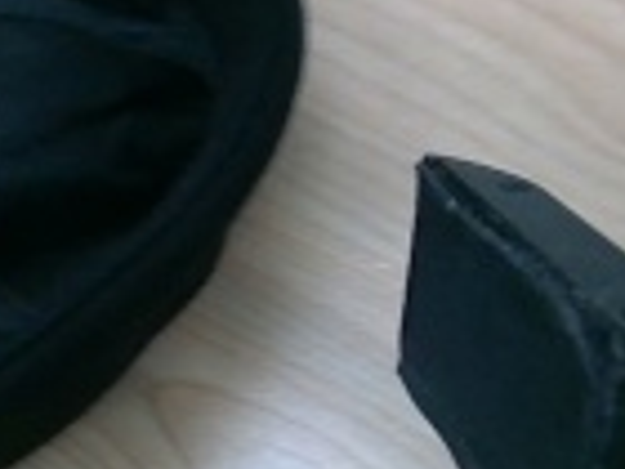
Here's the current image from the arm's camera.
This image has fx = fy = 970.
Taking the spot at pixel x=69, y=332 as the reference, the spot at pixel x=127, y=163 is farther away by 3.7 cm.
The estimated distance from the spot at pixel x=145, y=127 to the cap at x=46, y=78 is 2.5 cm.
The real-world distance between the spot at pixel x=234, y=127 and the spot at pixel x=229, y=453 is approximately 5.6 cm.
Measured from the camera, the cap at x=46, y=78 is 20.0 cm away.
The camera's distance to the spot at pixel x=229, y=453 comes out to 17.0 cm.
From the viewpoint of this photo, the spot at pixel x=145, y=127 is 19.6 cm away.
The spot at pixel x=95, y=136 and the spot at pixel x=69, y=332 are 5.4 cm apart.
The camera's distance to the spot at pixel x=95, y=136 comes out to 19.5 cm.
